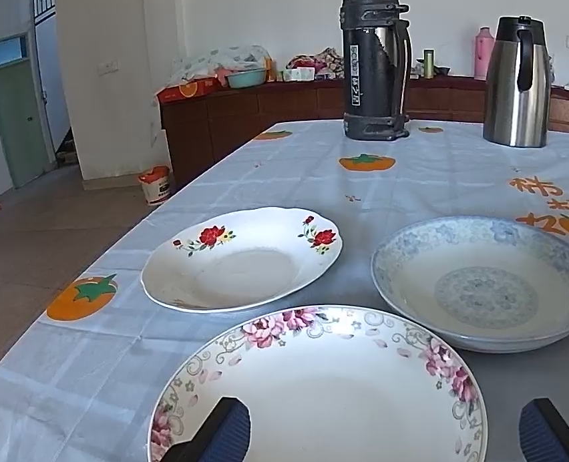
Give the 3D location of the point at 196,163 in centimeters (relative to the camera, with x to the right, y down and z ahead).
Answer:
(-64.8, -49.6, 292.6)

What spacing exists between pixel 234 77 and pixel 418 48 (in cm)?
123.4

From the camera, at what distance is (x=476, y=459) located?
0.466 ft

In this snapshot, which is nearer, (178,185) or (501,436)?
(501,436)

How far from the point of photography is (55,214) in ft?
11.51

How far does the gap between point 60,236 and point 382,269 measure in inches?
128.07

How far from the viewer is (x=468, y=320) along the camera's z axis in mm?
261

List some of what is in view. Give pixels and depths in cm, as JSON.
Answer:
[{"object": "pink-flowered plate", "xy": [332, 434], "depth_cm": 20.0}, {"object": "tablecloth", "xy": [445, 167], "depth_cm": 57.7}, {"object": "black thermos", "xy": [375, 63], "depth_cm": 70.2}, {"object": "red-flowered plate", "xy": [242, 260], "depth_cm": 39.1}, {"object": "steel carafe", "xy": [519, 83], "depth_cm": 60.0}, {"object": "sideboard", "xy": [245, 113], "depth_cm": 263.4}]

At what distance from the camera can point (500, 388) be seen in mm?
205

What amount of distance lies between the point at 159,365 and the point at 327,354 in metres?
0.12

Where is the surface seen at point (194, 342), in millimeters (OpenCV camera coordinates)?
(-70, 81, 297)

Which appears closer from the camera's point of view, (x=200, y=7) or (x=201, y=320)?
(x=201, y=320)

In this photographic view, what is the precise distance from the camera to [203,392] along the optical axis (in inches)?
9.02

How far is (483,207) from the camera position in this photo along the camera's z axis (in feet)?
1.43

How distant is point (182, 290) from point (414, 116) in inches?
88.37

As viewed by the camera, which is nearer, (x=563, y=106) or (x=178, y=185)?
(x=563, y=106)

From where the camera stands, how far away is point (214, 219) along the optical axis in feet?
1.40

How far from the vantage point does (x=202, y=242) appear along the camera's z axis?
406 mm
